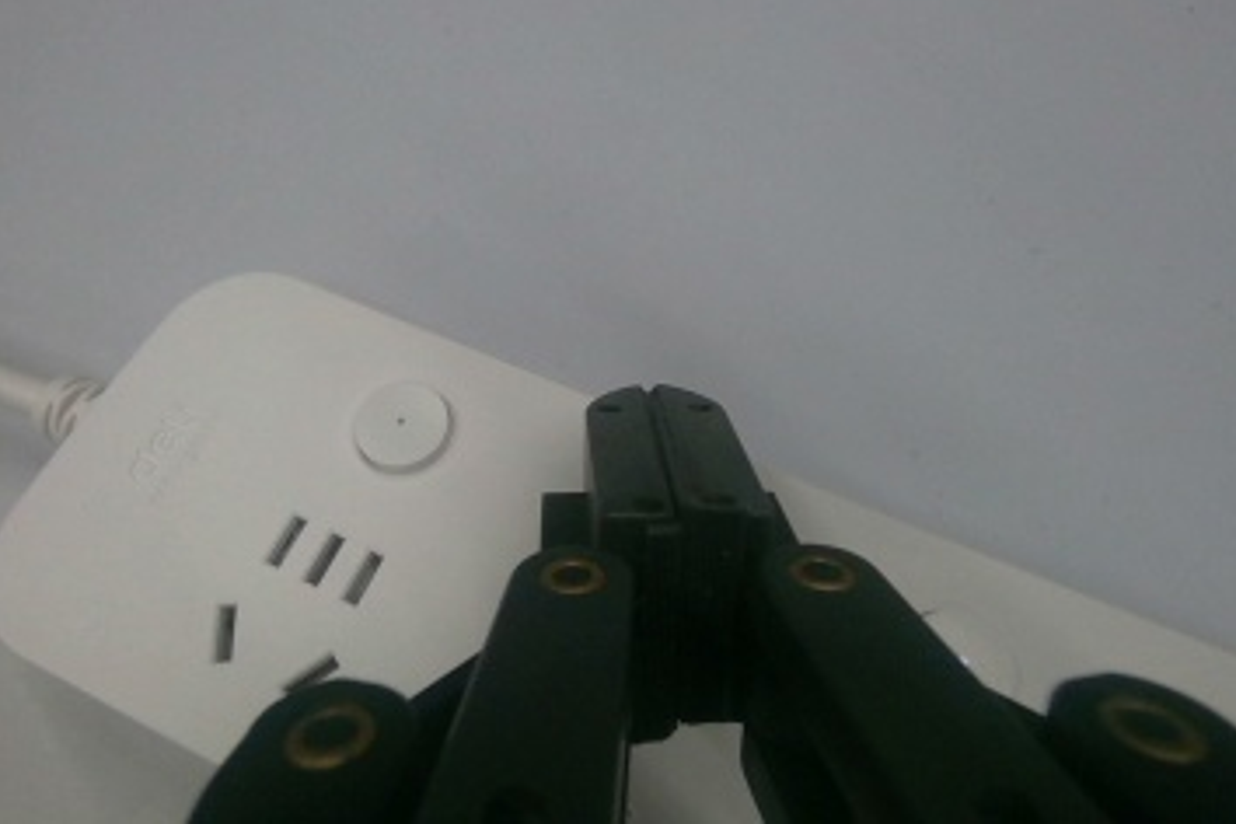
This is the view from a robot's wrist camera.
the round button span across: 0.6 in
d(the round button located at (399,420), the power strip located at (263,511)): 0.9 in
